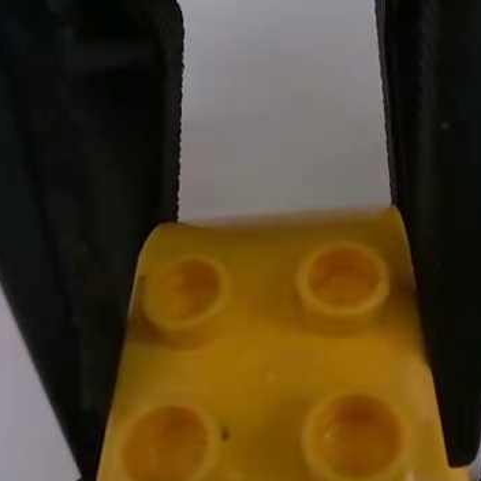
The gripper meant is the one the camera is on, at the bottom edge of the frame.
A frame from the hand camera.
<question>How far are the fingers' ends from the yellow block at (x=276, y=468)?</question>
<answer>approx. 2.0 inches</answer>
